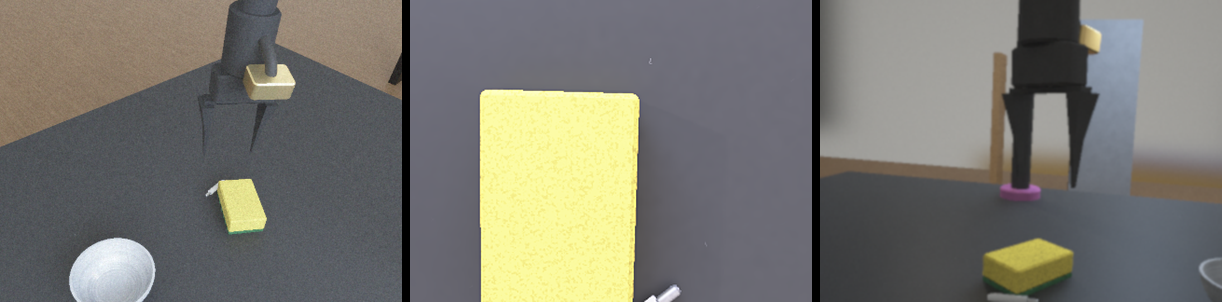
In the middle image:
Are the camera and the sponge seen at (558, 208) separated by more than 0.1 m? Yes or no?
Yes.
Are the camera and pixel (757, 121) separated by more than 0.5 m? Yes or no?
No.
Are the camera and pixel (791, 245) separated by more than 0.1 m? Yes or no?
Yes.
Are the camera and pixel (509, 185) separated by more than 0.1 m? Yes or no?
Yes.
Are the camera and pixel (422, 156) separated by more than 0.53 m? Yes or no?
No.
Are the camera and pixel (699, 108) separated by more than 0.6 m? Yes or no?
No.
